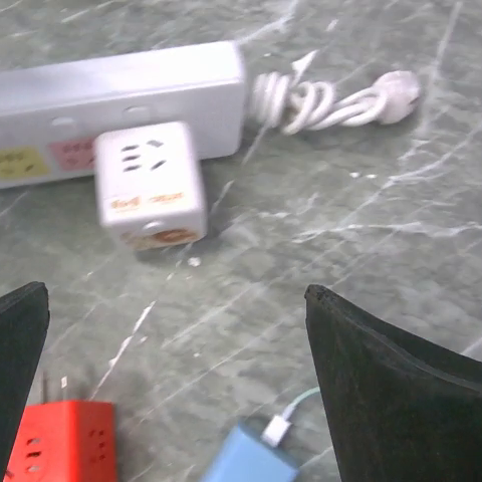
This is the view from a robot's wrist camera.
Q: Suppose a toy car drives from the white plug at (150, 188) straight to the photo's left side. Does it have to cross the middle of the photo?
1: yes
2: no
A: 2
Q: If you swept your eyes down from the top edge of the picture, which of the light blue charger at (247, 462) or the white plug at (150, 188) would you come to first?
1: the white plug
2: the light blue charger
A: 1
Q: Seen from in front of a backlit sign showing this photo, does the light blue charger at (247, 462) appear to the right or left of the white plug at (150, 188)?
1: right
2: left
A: 1
